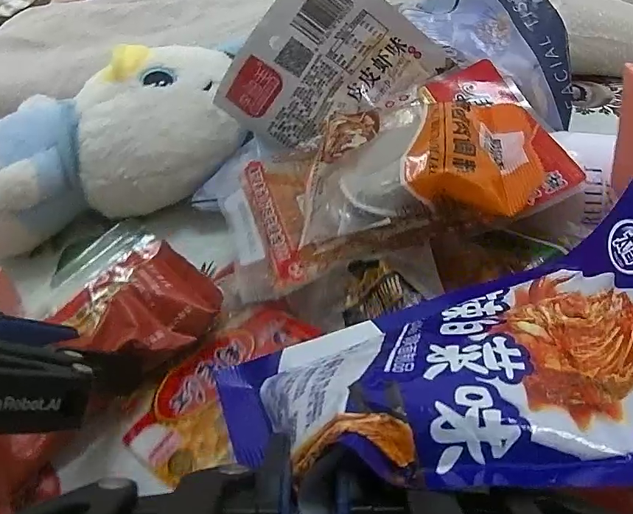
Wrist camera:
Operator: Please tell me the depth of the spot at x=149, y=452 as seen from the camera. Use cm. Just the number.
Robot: 21.5
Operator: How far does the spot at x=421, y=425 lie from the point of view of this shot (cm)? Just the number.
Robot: 9.5
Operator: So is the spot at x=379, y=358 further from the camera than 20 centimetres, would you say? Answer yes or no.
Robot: no
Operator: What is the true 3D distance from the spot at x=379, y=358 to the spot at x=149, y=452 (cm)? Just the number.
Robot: 14.1
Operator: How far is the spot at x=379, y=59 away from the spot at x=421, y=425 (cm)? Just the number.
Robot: 25.9
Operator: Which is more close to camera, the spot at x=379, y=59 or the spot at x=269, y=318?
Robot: spot at x=269, y=318
